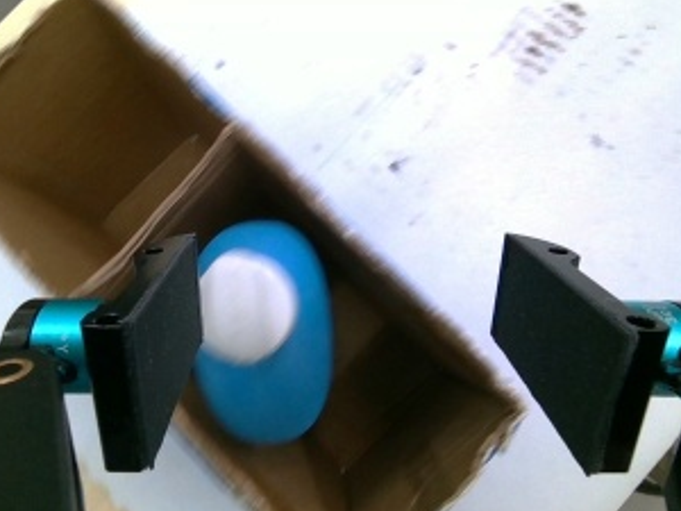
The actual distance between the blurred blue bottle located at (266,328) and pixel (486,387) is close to 12.1cm.
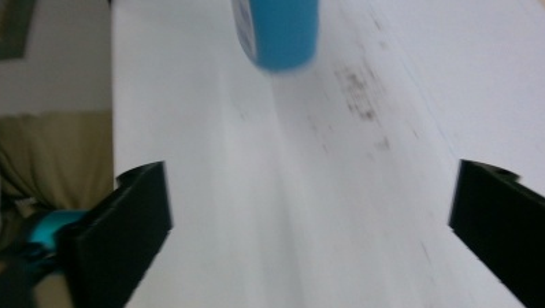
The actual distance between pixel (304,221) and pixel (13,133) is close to 39.7cm.
